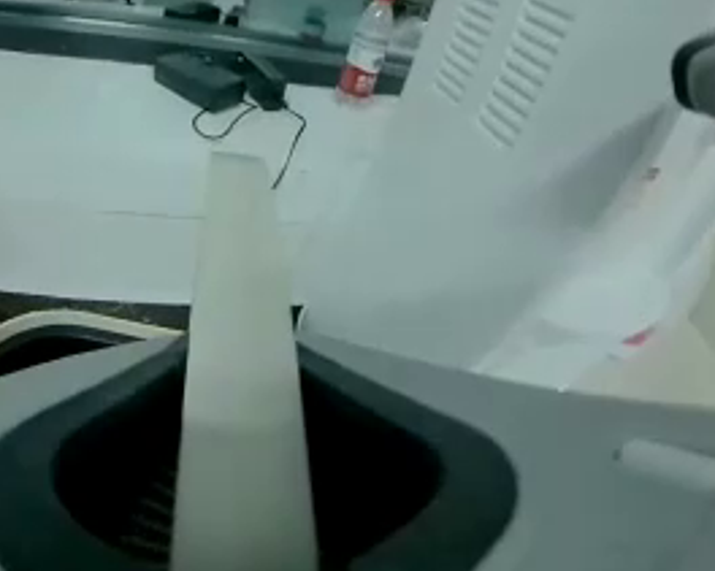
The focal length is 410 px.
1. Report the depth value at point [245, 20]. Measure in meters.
About 0.750 m.
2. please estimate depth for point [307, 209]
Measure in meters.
About 0.568 m.
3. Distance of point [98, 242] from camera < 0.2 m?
No.
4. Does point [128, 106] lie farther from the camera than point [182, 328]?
No.
